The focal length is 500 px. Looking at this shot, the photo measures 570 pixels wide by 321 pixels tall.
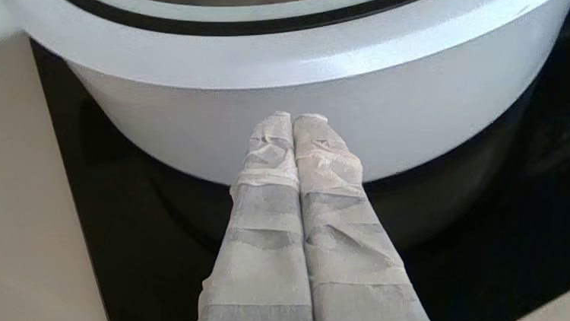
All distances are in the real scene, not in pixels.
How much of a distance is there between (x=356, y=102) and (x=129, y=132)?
0.143 metres

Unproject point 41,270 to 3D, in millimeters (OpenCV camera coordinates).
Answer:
(-146, 66, 284)

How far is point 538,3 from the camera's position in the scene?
0.594ft

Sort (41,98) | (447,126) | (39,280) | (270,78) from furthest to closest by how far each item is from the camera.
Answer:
(41,98) > (39,280) > (447,126) > (270,78)

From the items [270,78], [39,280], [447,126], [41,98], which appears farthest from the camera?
[41,98]

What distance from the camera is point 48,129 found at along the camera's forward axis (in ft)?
1.111

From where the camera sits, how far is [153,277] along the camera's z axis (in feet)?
0.887

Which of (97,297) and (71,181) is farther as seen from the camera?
(71,181)

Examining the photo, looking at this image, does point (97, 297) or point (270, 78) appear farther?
point (97, 297)

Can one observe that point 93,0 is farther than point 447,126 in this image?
No

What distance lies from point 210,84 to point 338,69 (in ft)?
0.154

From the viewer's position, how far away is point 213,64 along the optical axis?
18.3 cm

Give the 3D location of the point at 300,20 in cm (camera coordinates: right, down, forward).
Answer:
(0.5, -5.2, 18.3)

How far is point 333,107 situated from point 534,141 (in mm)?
145

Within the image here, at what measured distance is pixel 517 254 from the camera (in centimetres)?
25.4

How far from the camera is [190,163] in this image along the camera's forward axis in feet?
0.885

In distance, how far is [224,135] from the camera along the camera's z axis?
229 millimetres

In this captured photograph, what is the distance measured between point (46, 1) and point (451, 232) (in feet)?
0.745

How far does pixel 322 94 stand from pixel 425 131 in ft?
0.227

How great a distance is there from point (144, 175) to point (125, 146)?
2.8cm

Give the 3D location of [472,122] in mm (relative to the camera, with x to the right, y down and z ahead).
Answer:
(94, -19, 255)

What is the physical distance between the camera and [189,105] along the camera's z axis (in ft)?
0.690

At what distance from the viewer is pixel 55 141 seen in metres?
0.333
